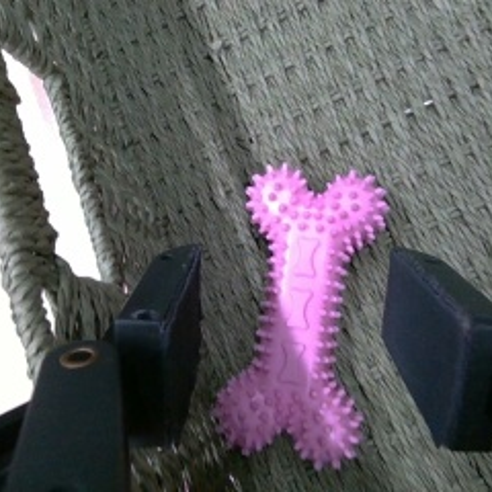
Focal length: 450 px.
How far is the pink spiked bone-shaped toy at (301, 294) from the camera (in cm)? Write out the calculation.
Real span ≈ 9.1 cm
Edges: (286, 429), (314, 193)
Span in the image = √((314 - 286)² + (429 - 193)²) = 238 px
Depth = focal length × real span / span in the image = 450 × 9.1 / 238 = 17.2 cm
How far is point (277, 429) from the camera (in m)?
0.167
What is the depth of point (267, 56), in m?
0.219
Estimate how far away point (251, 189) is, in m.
0.183
